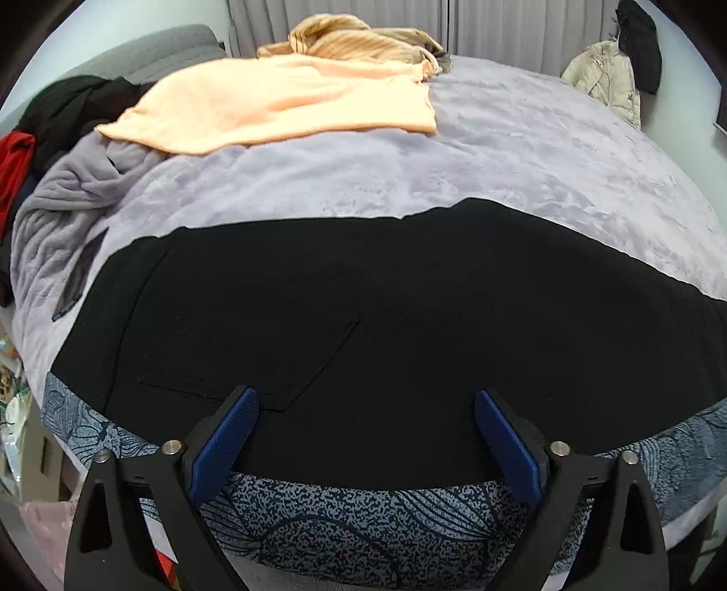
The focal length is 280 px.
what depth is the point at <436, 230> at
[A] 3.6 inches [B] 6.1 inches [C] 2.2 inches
[B]
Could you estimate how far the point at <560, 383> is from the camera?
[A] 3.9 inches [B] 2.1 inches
[A]
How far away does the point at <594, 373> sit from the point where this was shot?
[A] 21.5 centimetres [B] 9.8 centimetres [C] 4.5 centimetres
[B]
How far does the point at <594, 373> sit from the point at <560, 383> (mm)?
23 millimetres
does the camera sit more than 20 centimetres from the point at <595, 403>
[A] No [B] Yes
[A]
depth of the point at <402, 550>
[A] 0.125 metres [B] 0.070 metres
[B]
